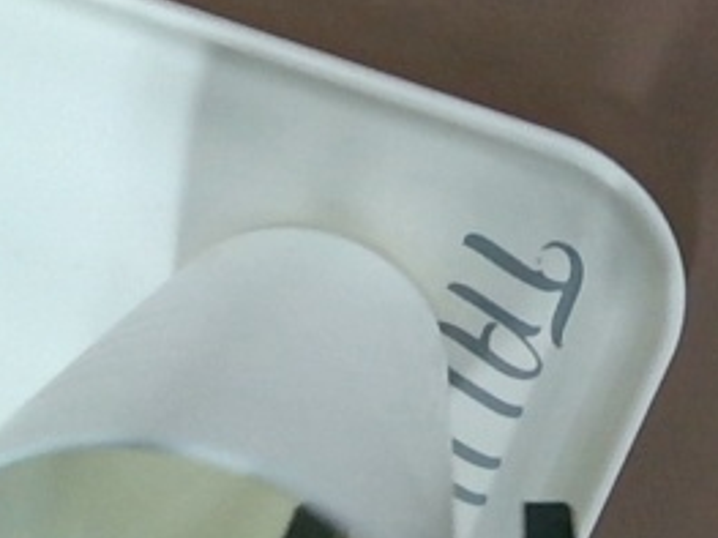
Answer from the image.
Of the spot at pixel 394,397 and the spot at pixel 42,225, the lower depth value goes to the spot at pixel 394,397.
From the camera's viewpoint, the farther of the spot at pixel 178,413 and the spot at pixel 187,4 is the spot at pixel 187,4.
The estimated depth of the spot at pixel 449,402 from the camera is 19.2 cm.
